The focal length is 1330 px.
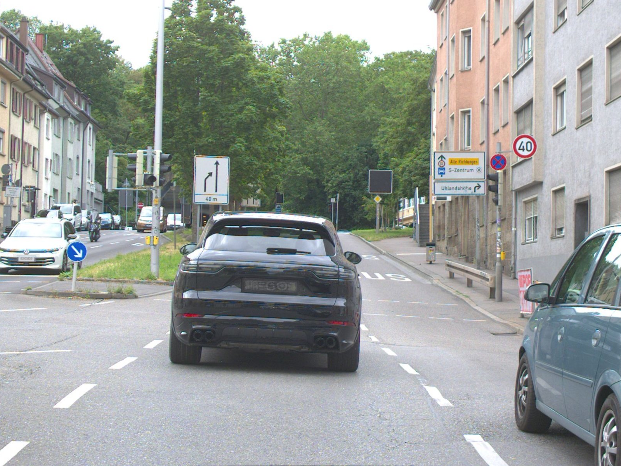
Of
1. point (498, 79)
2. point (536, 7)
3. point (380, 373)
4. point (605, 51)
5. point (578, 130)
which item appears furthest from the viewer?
point (498, 79)

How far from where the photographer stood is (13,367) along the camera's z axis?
1301cm

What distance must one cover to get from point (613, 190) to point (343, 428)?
20.7 metres

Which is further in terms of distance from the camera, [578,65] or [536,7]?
[536,7]

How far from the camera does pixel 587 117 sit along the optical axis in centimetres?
3207

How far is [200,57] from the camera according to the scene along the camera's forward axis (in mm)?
49002

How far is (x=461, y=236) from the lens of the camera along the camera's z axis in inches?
2266

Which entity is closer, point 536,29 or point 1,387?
point 1,387

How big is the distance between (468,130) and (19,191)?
3085cm

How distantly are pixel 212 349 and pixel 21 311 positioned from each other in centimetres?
988

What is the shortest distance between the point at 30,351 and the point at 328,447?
675 cm

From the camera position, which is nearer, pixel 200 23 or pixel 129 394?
pixel 129 394

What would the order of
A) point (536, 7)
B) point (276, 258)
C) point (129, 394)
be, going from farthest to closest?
point (536, 7), point (276, 258), point (129, 394)

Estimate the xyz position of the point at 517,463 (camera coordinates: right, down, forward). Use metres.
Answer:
(1.34, 1.48, 8.61)

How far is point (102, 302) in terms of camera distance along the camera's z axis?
1006 inches

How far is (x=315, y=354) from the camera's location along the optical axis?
1350 cm

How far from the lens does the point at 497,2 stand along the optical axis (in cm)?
4795

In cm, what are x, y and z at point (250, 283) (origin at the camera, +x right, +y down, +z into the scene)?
(-56, 47, 1236)

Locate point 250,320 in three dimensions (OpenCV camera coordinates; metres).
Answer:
(-0.58, 0.83, 12.70)

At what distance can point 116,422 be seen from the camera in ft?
31.1

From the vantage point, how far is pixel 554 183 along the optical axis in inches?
1426

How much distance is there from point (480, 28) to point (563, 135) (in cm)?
1626

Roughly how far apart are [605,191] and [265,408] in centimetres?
2080
